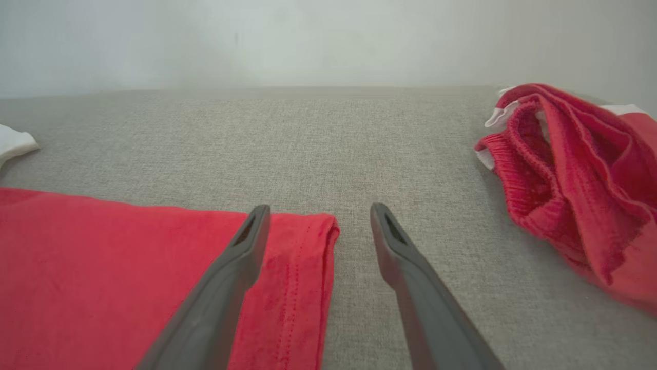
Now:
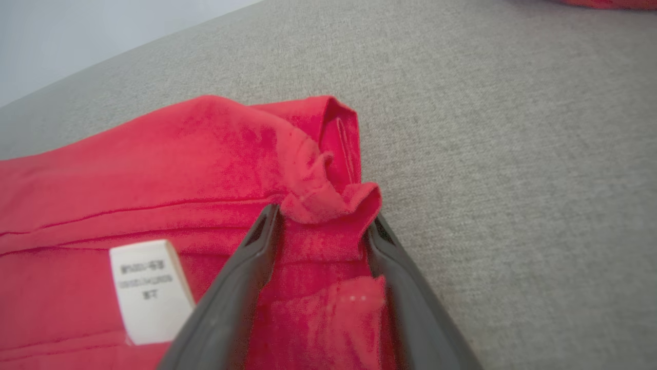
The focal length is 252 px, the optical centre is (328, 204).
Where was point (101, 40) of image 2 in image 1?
[92, 52]
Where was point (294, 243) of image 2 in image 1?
moved
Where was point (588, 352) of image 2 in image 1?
out of view
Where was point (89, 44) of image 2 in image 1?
[77, 52]
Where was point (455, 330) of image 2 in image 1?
on the gripper
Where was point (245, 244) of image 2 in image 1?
on the gripper
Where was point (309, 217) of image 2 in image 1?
moved
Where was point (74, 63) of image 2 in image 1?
[56, 65]
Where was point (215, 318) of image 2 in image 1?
on the gripper
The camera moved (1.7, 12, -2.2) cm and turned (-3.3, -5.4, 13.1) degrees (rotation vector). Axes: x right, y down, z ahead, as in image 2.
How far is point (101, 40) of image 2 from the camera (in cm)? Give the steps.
Same point in image 1: (92, 52)
Lens distortion: too large to triangulate
Depth: about 44.8 cm
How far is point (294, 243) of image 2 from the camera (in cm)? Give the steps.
Same point in image 1: it moved, so can't triangulate
Depth: about 9.6 cm
